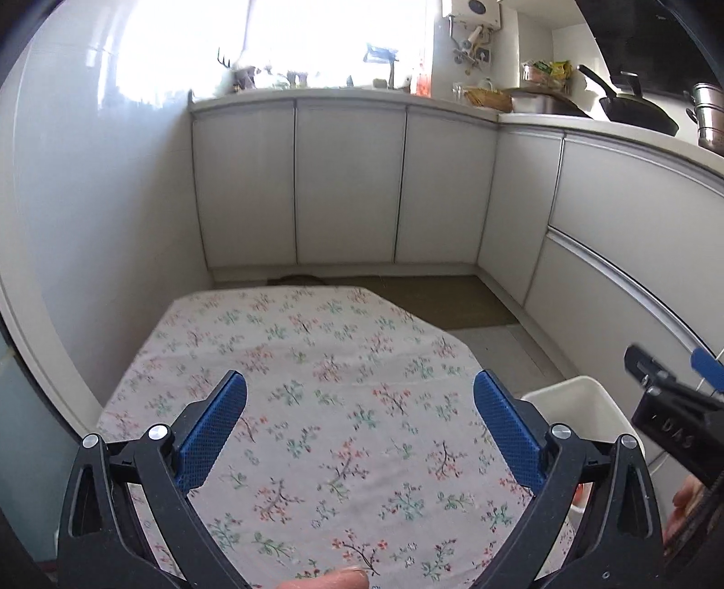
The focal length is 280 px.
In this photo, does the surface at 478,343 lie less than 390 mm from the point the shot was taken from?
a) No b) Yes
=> a
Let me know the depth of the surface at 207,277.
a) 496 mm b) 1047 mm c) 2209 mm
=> b
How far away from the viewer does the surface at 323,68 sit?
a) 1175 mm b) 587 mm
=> a
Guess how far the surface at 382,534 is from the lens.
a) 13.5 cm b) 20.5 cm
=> b
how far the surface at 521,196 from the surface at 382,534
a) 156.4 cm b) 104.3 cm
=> b
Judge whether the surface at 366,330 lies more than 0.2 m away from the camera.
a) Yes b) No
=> a
